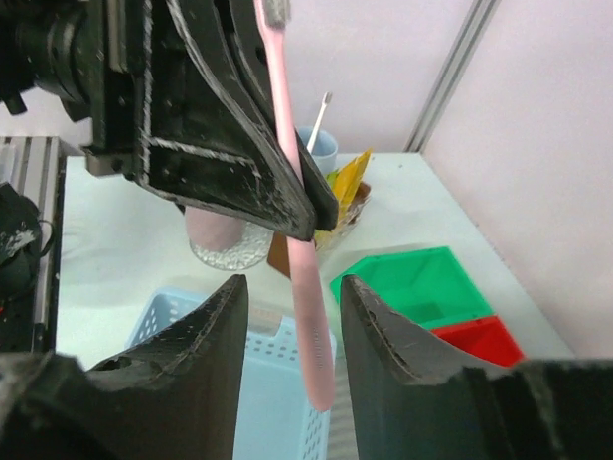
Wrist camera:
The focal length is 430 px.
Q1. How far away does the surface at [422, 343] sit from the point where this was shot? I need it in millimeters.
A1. ~87 millimeters

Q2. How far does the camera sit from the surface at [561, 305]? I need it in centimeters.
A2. ~68.2 centimeters

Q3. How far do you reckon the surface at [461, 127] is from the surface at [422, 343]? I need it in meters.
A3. ~0.852 meters

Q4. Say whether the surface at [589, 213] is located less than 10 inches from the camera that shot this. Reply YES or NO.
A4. NO

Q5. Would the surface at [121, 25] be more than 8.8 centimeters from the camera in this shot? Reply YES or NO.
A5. YES

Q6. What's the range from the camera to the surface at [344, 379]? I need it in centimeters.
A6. ~53.2 centimeters

